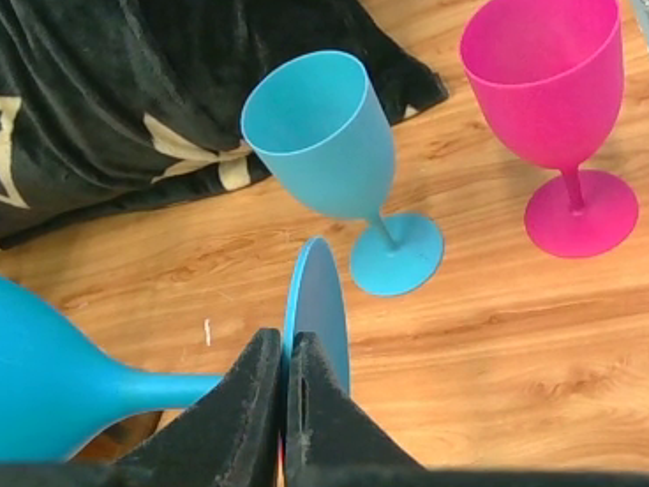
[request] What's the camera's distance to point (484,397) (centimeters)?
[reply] Looks like 43.2 cm.
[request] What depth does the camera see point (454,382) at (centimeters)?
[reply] Estimated at 44.7 cm.
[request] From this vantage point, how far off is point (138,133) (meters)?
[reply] About 0.558 m from the camera.
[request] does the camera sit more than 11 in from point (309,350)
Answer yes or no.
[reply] No.
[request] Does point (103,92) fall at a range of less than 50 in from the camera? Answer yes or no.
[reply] Yes.
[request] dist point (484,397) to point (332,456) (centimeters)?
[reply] About 37.3 cm, straight-line.
